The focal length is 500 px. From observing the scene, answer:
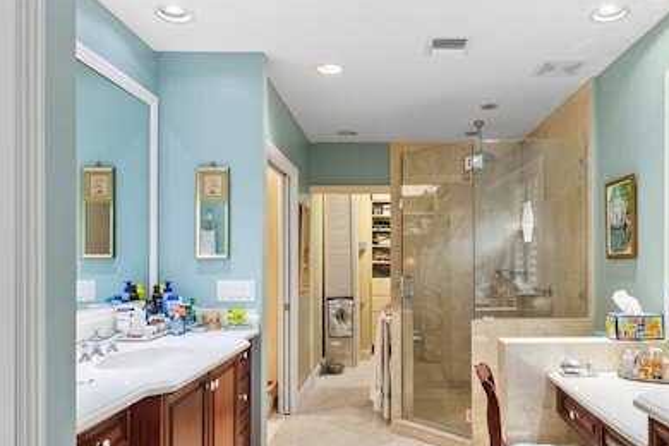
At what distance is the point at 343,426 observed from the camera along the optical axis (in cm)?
392

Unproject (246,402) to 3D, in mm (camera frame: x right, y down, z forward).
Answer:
(-487, 1010, 2763)

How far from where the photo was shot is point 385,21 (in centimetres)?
266

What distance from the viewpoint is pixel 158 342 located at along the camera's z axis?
2500mm

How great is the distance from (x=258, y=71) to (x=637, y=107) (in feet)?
7.08

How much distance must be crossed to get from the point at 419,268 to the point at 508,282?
75 cm

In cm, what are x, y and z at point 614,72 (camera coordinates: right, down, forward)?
(171, -90, 297)

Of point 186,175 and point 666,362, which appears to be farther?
point 186,175

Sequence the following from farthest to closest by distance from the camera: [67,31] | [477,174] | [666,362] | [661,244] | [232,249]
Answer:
[477,174] > [232,249] > [661,244] > [666,362] > [67,31]

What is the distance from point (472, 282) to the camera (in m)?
3.64

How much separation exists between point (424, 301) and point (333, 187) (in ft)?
5.54

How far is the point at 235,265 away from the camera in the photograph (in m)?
3.01

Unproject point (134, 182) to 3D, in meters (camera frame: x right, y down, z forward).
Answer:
(-1.07, -0.20, 2.88)

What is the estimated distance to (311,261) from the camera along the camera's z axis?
525 centimetres

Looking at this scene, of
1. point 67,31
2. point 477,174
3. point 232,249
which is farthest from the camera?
point 477,174

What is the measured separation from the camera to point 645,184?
2523 mm

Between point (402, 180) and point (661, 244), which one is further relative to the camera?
point (402, 180)

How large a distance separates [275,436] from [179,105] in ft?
7.96

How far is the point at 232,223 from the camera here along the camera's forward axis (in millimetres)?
3037

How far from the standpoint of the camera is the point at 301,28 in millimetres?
2786

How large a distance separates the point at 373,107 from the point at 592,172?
1.70 m

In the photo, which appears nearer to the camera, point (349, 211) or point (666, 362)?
point (666, 362)

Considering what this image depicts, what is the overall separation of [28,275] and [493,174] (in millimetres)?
3381
